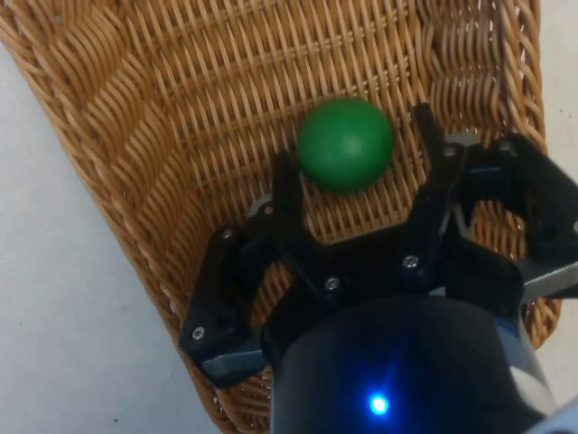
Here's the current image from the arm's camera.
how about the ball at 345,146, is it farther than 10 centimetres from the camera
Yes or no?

Yes.

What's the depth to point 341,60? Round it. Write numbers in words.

Twenty-six centimetres.

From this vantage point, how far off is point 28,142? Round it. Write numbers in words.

Twenty-eight centimetres.

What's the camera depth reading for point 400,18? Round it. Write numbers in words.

Twenty-six centimetres.

